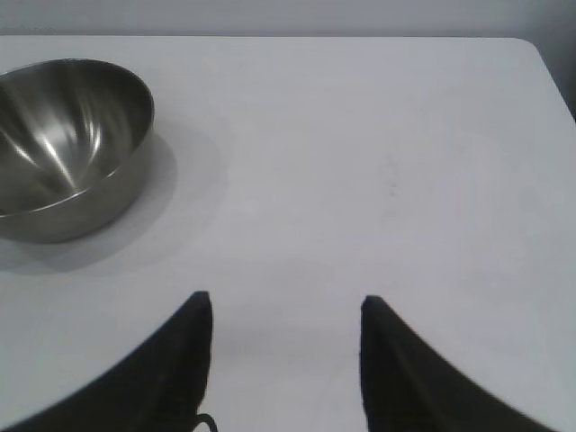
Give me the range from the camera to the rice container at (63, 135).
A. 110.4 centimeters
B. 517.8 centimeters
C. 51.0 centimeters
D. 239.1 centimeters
C.
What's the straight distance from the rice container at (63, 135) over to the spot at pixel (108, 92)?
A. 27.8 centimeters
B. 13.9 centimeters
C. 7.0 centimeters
C.
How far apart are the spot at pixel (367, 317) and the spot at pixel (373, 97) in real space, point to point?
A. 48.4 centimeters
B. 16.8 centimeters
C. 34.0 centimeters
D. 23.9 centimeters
A.
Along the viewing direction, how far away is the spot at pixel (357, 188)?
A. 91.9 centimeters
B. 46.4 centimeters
B.
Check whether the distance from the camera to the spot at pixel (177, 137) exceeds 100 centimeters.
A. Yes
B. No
B.
